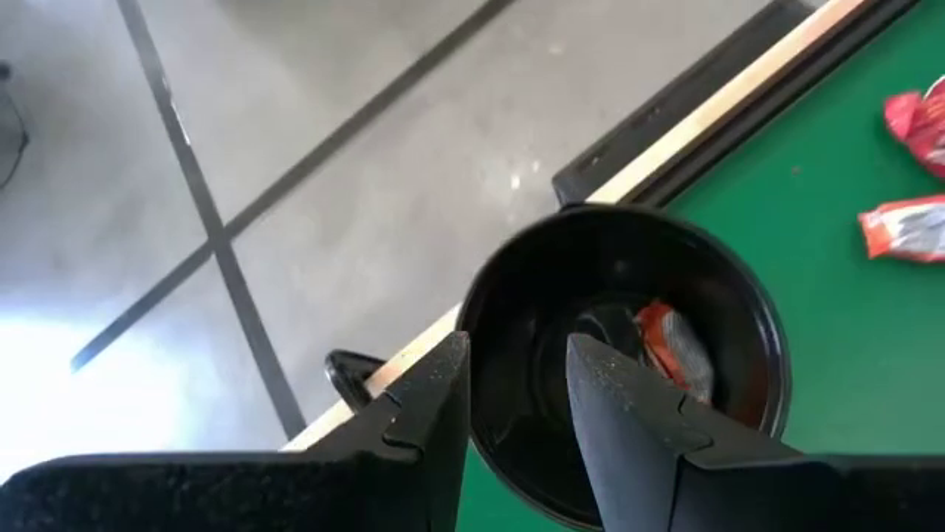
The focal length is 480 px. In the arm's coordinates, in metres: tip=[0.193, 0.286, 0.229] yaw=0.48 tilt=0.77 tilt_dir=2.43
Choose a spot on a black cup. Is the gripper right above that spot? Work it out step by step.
Black cup: at (606, 257)
Spot straight below the gripper: (614, 413)
Offset right in the image ≈ 0.009 m
Offset up in the image ≈ 0.084 m
Image right, in the arm's axes = (cos(yaw), sin(yaw)) = (cos(0.48), sin(0.48)) = (0.887, 0.462)
Image up, in the arm's axes = (-sin(yaw), cos(yaw)) = (-0.462, 0.887)
Move = offset right × image right + offset up × image up = 0.009 × (0.887, 0.462) + 0.084 × (-0.462, 0.887) = (-0.031, 0.079) m
New position = tip + move = (0.193, 0.286) + (-0.031, 0.079) = (0.162, 0.365) m
Distance to move = √((-0.031)² + 0.079²) = 0.085 m
Lined up (within 0.02 m)? 0.085 ≥ 0.02, so no
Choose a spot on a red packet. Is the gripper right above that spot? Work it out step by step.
Red packet: at (913, 110)
Spot straight below the gripper: (614, 413)
Offset right in the image ≈ 0.198 m
Offset up in the image ≈ 0.172 m
Image right, in the arm's axes = (cos(yaw), sin(yaw)) = (cos(0.48), sin(0.48)) = (0.887, 0.462)
Image up, in the arm's axes = (-sin(yaw), cos(yaw)) = (-0.462, 0.887)
Move = offset right × image right + offset up × image up = 0.198 × (0.887, 0.462) + 0.172 × (-0.462, 0.887) = (0.096, 0.244) m
New position = tip + move = (0.193, 0.286) + (0.096, 0.244) = (0.289, 0.530) m
Distance to move = √(0.096² + 0.244²) = 0.262 m
Lined up (within 0.02 m)? 0.262 ≥ 0.02, so no
